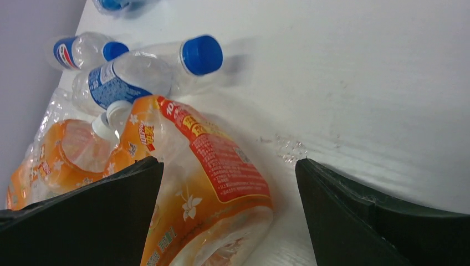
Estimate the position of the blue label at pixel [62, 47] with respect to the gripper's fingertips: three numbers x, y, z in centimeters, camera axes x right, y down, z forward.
(-26.6, -15.3, 22.5)
